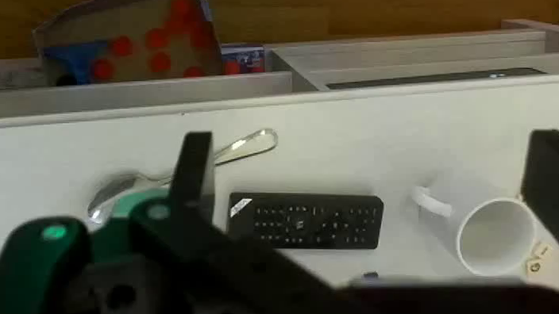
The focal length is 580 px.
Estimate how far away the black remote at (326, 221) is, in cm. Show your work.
Physical size ≈ 15.8 cm
Opposite edges: (229, 219), (380, 223)
Size in pixels = √((380 − 229)² + (223 − 219)²) = 151 px
Distance from the camera = focal length × physical size / size in pixels = 580 × 15.8 / 151 = 60.7 cm
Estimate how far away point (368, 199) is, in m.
0.595
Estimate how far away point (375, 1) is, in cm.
123.9
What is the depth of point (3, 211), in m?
0.550
